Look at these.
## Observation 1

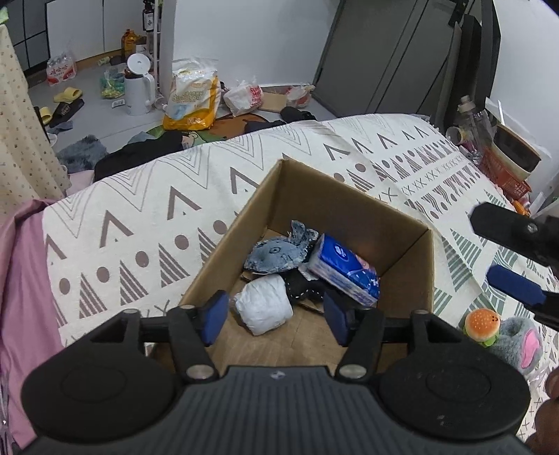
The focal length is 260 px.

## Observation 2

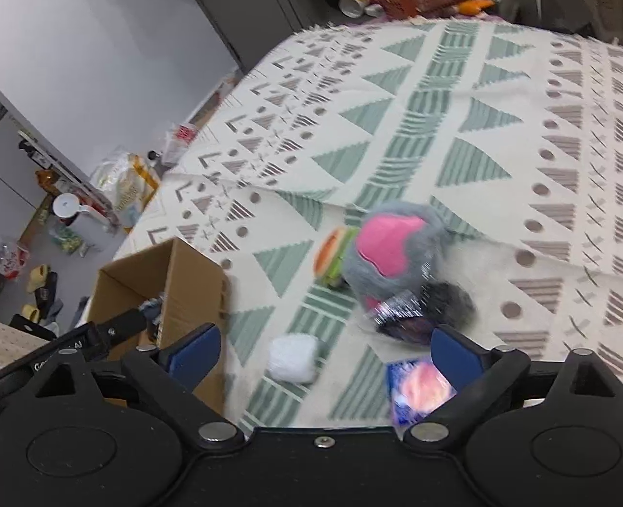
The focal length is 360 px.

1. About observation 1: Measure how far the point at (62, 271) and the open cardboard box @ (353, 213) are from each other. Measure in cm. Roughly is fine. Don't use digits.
thirty centimetres
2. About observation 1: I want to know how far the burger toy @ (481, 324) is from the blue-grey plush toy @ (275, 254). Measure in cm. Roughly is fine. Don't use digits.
twenty-five centimetres
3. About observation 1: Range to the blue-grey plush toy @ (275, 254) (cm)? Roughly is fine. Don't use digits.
twenty-three centimetres
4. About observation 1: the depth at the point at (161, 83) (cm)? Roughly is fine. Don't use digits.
one hundred six centimetres
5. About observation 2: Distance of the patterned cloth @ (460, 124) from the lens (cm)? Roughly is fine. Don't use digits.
thirty-seven centimetres
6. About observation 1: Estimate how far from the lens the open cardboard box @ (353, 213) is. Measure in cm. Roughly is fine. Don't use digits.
twenty-three centimetres
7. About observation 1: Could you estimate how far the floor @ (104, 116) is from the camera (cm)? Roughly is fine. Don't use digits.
one hundred two centimetres
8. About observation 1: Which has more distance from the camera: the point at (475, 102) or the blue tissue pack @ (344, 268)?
the point at (475, 102)
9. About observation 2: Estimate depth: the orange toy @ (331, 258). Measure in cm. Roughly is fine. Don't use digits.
thirty-two centimetres
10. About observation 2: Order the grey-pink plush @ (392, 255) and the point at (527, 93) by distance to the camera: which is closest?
the grey-pink plush @ (392, 255)
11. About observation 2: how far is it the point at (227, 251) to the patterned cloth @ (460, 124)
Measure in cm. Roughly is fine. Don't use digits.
thirty-two centimetres
